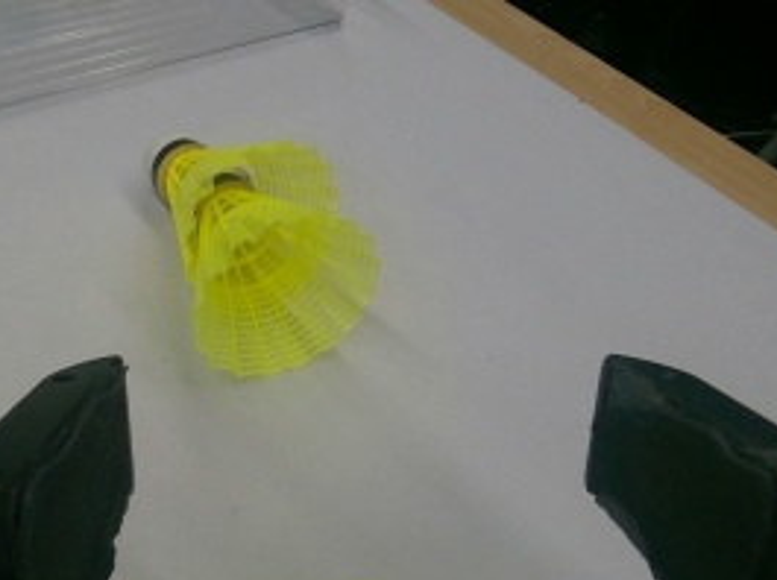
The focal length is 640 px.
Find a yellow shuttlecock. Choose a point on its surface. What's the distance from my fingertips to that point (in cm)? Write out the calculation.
Where the fingertips would meet: at (354, 388), depth ~ 11.2 cm
Yellow shuttlecock: at (280, 259), depth ~ 23.8 cm
Forward = object depth - fingertip depth = 23.8 - 11.2 = 12.6 cm
Right of the fingertips ~ -1.8 cm
Down from the fingertips ~ -4.1 cm
Straight-line distance = sqrt(forward**2 + right**2 + down**2) = sqrt(12.6**2 + (-1.8)**2 + (-4.1)**2) = 13.4 cm
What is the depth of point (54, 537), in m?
0.069
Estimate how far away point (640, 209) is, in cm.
31.6
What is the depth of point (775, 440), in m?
0.070
